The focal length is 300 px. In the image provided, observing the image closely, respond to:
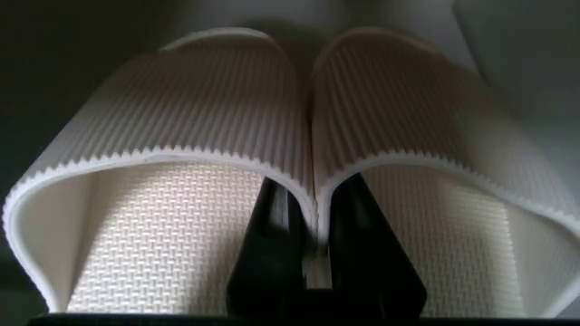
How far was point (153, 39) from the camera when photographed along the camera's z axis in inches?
10.09

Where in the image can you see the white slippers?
(181, 181)

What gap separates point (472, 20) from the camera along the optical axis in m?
0.232

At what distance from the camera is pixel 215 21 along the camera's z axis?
0.895 ft

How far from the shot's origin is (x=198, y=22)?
269 mm

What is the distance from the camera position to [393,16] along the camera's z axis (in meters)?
0.280

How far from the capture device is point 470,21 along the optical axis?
235mm

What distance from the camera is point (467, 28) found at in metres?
0.238
